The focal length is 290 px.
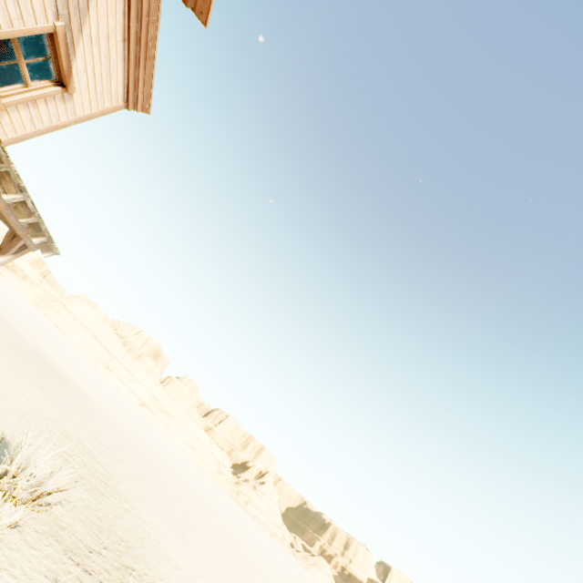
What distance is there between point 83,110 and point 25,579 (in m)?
8.22

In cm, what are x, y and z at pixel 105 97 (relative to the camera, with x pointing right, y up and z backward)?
(-398, 413, -622)

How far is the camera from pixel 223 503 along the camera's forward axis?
49.1 m

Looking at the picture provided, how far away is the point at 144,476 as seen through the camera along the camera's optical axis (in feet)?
54.2

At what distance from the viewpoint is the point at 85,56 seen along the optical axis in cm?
521

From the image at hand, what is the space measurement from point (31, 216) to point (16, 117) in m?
2.64

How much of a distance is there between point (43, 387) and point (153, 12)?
675 inches

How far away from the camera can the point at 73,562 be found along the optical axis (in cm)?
543

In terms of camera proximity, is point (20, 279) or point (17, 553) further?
point (20, 279)

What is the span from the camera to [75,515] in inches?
272

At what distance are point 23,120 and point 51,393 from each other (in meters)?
15.0

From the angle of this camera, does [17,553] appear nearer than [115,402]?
Yes

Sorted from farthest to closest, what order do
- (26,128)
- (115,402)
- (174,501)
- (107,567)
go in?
(115,402), (174,501), (107,567), (26,128)

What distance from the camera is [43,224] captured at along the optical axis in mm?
4297

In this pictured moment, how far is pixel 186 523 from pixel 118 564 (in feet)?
34.8

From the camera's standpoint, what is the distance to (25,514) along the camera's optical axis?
5492 millimetres

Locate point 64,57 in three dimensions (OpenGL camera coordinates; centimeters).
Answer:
(-383, 394, -491)

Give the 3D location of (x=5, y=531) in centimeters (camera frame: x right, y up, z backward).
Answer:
(-449, -376, -457)

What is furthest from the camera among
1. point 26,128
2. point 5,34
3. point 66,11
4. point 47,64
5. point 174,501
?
point 174,501

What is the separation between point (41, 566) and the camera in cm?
473

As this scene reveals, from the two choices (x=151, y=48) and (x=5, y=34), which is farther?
(x=151, y=48)

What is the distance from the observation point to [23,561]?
450cm

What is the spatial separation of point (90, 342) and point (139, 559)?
282 feet
